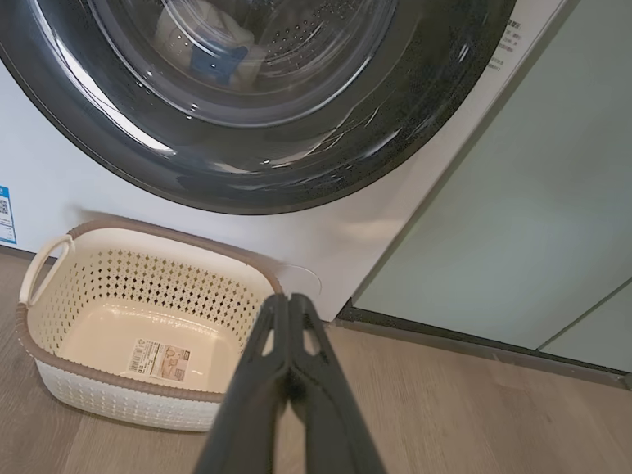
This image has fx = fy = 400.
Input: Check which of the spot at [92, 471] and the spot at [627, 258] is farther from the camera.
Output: spot at [627, 258]
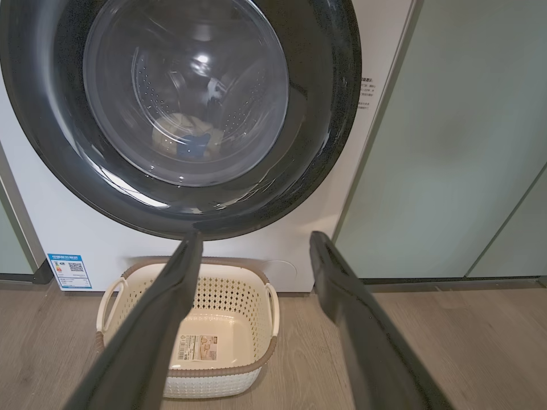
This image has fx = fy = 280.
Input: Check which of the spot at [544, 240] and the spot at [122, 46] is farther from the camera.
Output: spot at [544, 240]
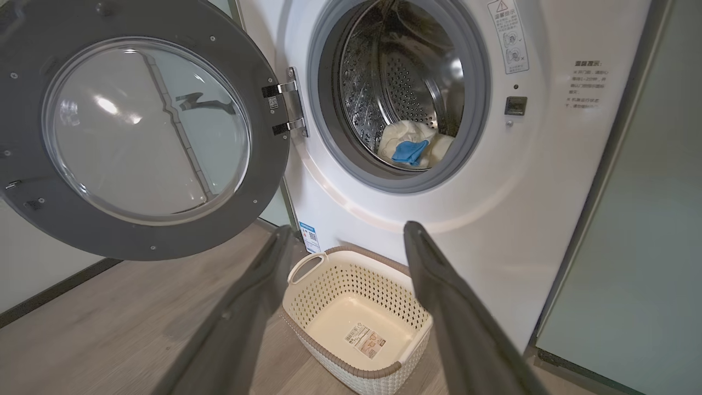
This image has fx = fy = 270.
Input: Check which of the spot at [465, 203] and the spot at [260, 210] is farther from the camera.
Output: spot at [260, 210]
